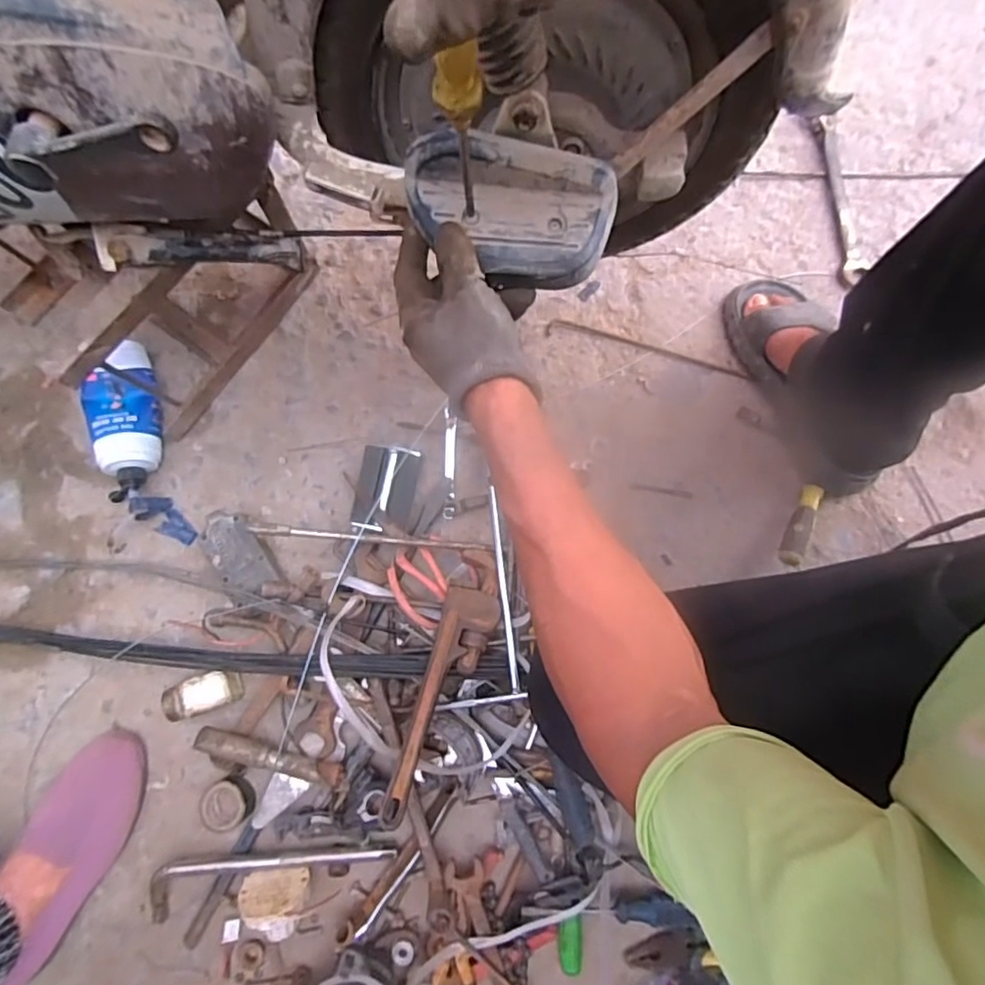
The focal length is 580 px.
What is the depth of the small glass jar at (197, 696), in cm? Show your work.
Endpoints: (161, 707), (242, 680)
Real size ≈ 9.5 cm
Apparent size = √((242 − 161)² + (707 − 680)²) = 85 px
Distance = focal length × real size / apparent size = 580 × 9.5 / 85 = 64.8 cm
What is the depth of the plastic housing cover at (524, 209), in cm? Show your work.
Endpoints: (408, 206), (617, 206)
Real size ≈ 14.4 cm
Apparent size = 617 − 408 = 209 px
Distance = focal length × real size / apparent size = 580 × 14.4 / 209 = 40.0 cm
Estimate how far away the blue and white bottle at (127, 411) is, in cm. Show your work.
Endpoints: (108, 354), (142, 486)
Real size ≈ 16.6 cm
Apparent size = √((142 − 108)² + (486 − 354)²) = 136 px
Distance = focal length × real size / apparent size = 580 × 16.6 / 136 = 70.8 cm
